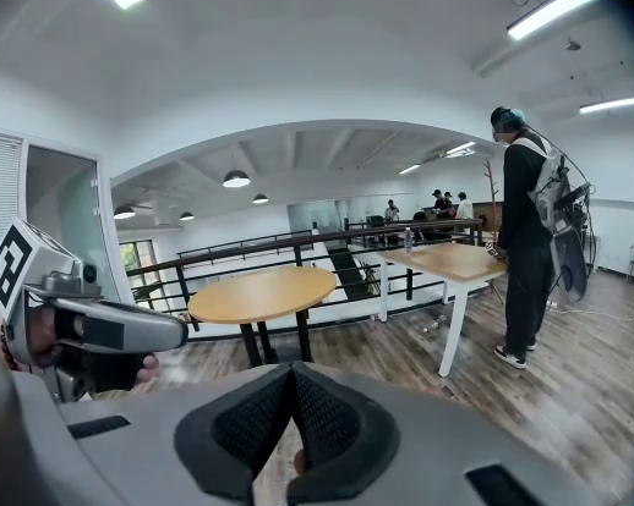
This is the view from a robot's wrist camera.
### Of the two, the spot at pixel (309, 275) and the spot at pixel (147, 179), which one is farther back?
spot at pixel (147, 179)

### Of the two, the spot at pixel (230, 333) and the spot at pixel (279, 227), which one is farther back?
spot at pixel (279, 227)

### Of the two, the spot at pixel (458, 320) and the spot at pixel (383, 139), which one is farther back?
spot at pixel (383, 139)

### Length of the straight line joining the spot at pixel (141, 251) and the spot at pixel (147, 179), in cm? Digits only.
332

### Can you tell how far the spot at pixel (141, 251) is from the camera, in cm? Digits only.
540

